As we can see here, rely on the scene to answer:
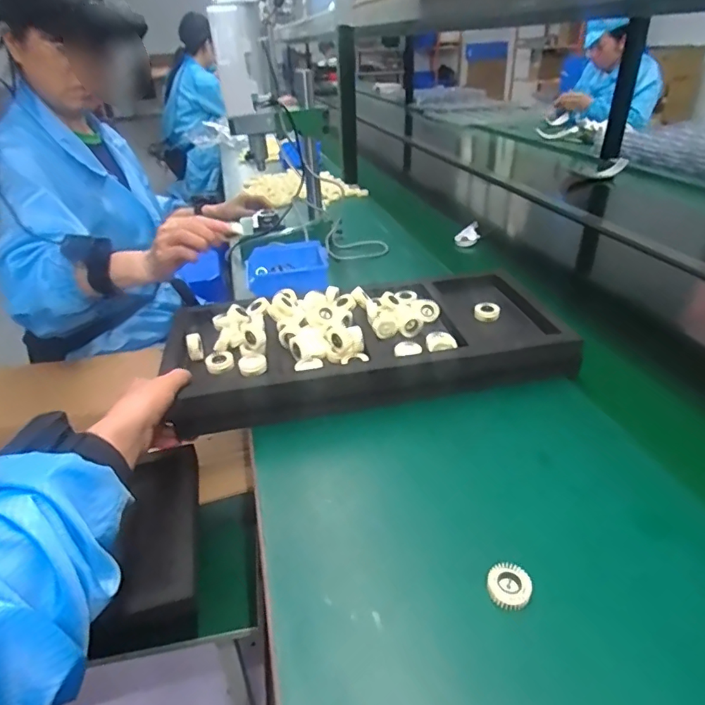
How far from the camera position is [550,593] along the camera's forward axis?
0.371 m

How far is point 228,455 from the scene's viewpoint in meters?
0.688

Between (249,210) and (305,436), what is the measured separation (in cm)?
91.3

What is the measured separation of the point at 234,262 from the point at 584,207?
119.9cm

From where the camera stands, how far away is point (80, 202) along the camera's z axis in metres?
1.018

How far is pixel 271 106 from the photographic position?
2.998 ft

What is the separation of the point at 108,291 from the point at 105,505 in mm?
488

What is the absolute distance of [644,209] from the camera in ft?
5.019

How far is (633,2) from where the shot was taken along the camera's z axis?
134.5 centimetres

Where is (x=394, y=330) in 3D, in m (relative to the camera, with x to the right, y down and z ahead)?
(0.053, -0.028, 0.618)

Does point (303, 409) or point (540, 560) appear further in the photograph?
point (303, 409)

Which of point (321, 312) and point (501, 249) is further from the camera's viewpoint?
point (501, 249)

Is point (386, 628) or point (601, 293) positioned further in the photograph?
point (601, 293)

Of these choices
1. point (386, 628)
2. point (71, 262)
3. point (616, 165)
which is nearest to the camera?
point (386, 628)

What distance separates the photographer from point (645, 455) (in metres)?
0.559

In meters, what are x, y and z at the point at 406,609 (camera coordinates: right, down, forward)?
(0.041, 0.195, 0.370)

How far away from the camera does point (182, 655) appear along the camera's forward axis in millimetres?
925

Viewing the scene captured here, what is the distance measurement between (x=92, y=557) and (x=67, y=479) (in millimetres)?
60

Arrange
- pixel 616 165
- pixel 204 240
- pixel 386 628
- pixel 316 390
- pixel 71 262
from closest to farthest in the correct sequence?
pixel 386 628, pixel 316 390, pixel 204 240, pixel 71 262, pixel 616 165

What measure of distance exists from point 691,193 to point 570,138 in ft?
1.949

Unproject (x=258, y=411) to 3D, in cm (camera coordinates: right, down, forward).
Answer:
(-10.3, 6.5, 53.7)

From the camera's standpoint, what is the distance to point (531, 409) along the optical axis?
0.561 m

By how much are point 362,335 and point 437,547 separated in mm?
268
